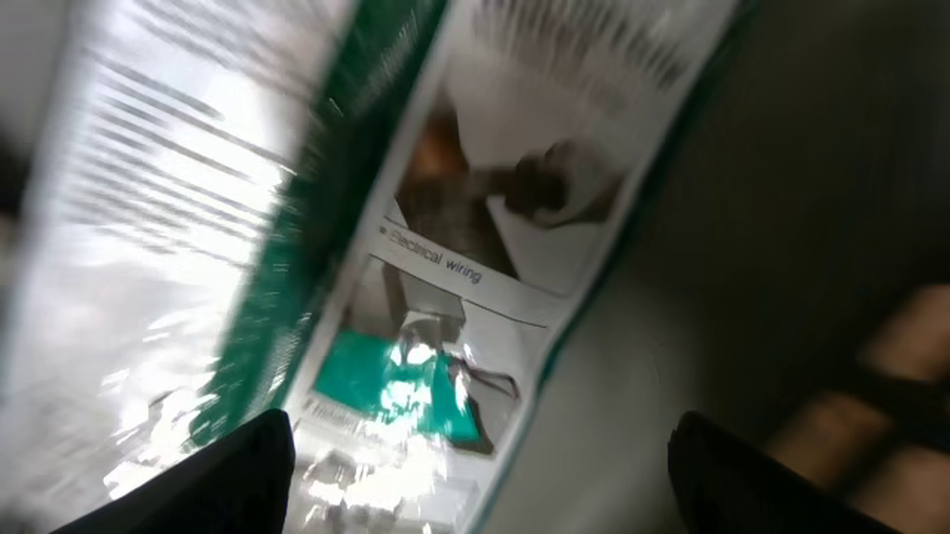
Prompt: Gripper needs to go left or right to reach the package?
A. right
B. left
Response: B

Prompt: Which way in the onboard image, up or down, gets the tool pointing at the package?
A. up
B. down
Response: A

